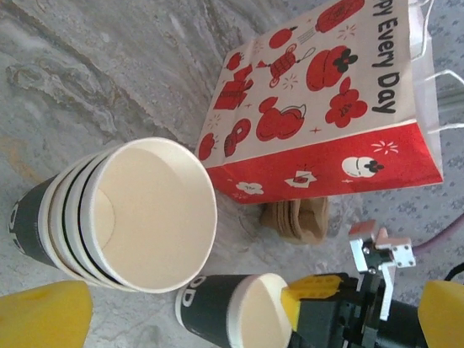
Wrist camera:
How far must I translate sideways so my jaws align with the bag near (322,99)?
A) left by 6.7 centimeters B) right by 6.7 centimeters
B) right by 6.7 centimeters
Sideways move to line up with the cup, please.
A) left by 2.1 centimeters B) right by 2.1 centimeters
A) left by 2.1 centimeters
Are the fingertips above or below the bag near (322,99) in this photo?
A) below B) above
A) below
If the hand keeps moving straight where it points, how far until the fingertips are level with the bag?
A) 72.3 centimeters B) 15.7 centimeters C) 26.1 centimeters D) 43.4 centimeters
C) 26.1 centimeters
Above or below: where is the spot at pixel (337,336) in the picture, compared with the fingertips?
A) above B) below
B) below
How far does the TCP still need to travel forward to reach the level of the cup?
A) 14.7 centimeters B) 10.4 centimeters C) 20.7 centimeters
A) 14.7 centimeters
